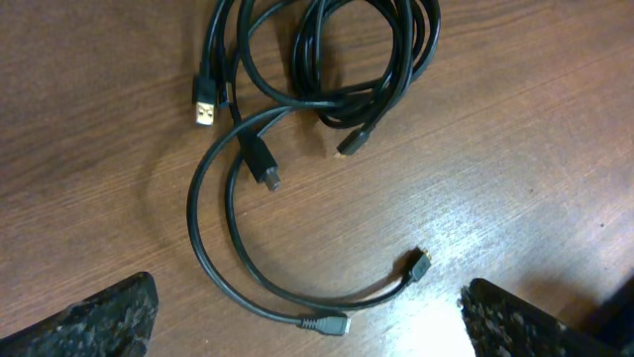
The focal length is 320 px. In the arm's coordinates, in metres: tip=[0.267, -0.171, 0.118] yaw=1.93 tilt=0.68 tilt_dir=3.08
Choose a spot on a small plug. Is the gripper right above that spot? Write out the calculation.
Small plug: pixel (203, 97)
Where the gripper would land: (255, 257)
Error right in the picture ≈ -0.039 m
Error up in the picture ≈ 0.101 m
Picture right, in the arm's axes = (cos(yaw), sin(yaw)) = (cos(1.93), sin(1.93)) = (-0.352, 0.936)
Picture up, in the arm's axes = (-sin(yaw), cos(yaw)) = (-0.936, -0.352)
Move = error right × picture right + error up × picture up = -0.039 × (-0.352, 0.936) + 0.101 × (-0.936, -0.352) = (-0.081, -0.072) m
New position = tip + move = (0.267, -0.171) + (-0.081, -0.072) = (0.186, -0.243) m
Distance to move = √((-0.081)² + (-0.072)²) = 0.108 m
Lined up (within 0.02 m)? 0.108 ≥ 0.02, so no
